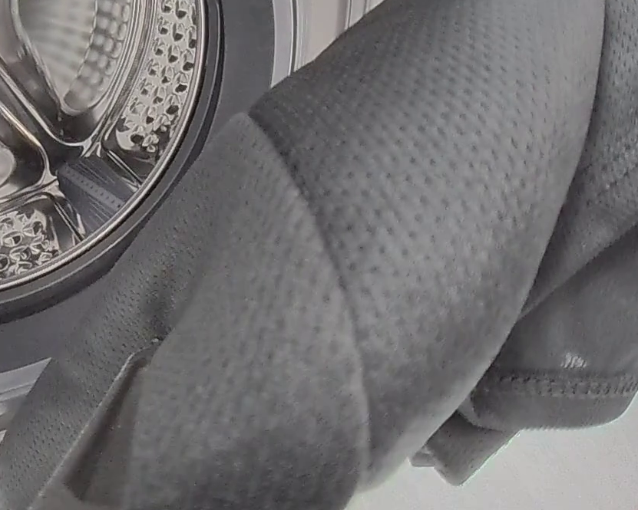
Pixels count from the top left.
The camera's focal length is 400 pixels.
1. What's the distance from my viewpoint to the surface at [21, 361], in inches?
Approx. 8.0 inches.
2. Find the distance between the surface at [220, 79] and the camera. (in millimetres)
Approx. 247 millimetres.
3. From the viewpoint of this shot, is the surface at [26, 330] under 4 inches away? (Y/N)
N.
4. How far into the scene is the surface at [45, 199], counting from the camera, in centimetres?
Approx. 43.0 centimetres.
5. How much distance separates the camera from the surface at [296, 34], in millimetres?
Approx. 219 millimetres.
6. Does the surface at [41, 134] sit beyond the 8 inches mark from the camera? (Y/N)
Y.
